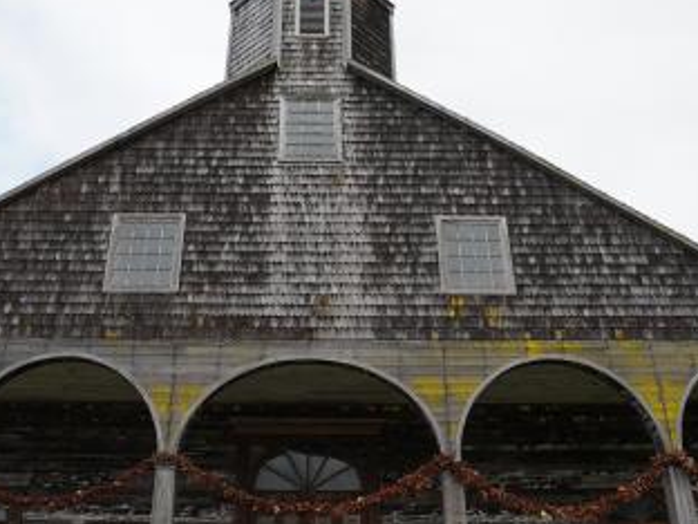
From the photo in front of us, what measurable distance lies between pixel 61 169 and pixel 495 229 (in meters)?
6.93

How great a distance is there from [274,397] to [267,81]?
553 centimetres

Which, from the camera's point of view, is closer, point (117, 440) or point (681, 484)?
point (681, 484)

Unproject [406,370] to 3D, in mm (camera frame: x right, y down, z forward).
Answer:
(757, 1469, 10738)

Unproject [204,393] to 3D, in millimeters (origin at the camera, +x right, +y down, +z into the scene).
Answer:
(-1960, 1745, 10425)

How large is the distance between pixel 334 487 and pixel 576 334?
14.9ft

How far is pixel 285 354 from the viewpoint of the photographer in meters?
10.7

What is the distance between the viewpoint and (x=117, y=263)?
11.4 metres

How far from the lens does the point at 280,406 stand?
12892mm

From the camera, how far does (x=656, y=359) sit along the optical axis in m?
11.0

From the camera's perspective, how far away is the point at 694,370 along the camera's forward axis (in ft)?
35.9

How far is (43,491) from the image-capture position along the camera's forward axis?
12384 millimetres

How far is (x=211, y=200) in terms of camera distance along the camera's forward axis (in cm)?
1214

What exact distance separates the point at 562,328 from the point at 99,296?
21.8ft

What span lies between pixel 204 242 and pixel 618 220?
6393mm

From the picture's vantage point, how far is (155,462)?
10.0 meters

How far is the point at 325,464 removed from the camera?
12698 mm

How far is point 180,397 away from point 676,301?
23.5 ft

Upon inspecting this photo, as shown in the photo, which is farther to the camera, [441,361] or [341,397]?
[341,397]

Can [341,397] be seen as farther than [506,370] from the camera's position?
Yes

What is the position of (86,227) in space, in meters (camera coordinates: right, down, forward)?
(-4.06, -0.54, 11.70)
